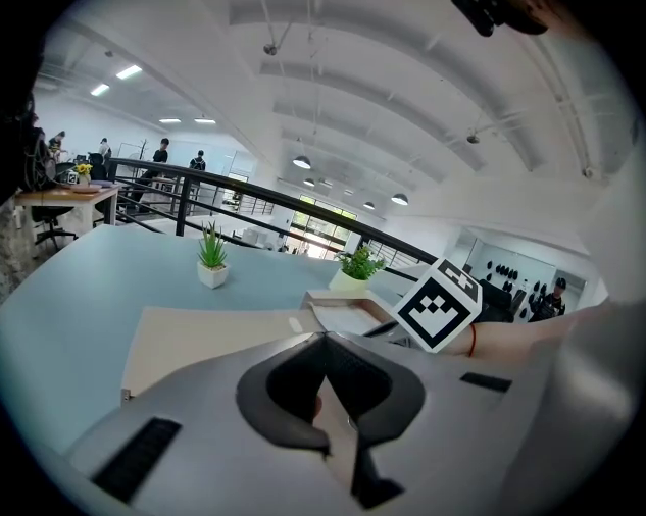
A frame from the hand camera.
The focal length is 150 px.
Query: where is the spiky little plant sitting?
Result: the spiky plant is in a small white pot on the light blue-green tabletop.
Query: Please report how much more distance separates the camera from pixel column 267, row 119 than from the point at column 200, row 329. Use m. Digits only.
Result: 3.31
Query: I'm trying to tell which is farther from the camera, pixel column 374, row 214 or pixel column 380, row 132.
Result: pixel column 374, row 214
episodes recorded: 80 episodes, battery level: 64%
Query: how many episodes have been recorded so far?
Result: 80 episodes
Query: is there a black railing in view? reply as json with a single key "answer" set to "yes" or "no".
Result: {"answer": "yes"}
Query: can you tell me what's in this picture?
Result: a fisheye view from a gripper over a light blue-green table with potted plants, a beige flat item and a black and white marker cube, in a big white room with a black railing and people in the background.
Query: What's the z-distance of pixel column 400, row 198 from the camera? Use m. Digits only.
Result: 3.90
